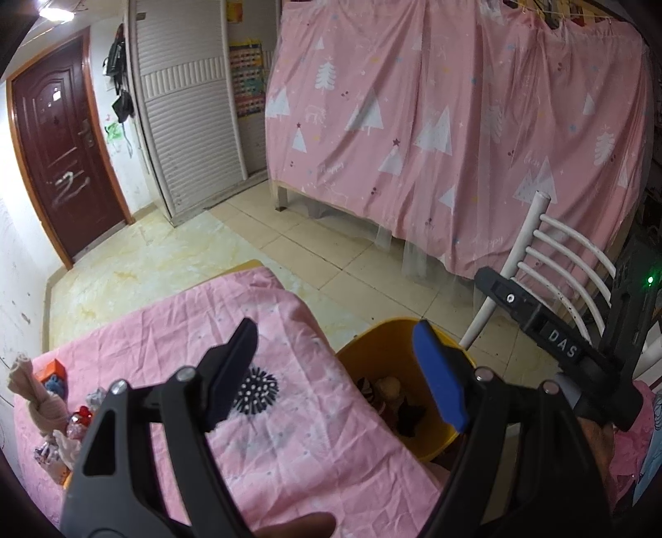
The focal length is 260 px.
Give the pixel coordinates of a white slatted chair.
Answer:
(559,265)

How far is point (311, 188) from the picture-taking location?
1482 millimetres

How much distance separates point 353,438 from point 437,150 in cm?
108.7

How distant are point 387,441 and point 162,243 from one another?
6.568 ft

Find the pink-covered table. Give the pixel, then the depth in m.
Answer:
[289,421], 0.187 m

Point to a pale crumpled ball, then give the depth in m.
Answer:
(387,387), 0.476 m

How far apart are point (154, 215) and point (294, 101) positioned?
5.510 feet

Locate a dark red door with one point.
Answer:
(57, 157)

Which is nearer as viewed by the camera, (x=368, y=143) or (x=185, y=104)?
(x=368, y=143)

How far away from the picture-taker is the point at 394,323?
0.398 m

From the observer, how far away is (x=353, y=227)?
163.9 cm

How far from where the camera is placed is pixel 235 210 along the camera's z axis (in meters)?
1.892

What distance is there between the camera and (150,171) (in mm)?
1430

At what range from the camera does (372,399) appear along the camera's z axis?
0.460 m

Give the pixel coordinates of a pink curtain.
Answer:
[455,124]

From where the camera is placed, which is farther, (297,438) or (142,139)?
(142,139)

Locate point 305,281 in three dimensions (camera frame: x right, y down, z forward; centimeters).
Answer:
(-15.1, 10.3, 134.0)

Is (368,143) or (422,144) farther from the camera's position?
(368,143)

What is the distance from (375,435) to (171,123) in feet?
6.575

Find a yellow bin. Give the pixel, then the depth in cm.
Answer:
(385, 343), 42.3 cm

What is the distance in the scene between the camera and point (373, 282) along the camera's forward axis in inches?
52.32

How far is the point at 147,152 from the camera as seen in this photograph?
1308mm

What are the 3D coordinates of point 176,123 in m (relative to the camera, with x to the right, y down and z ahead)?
(-1.129, -0.990, 1.368)
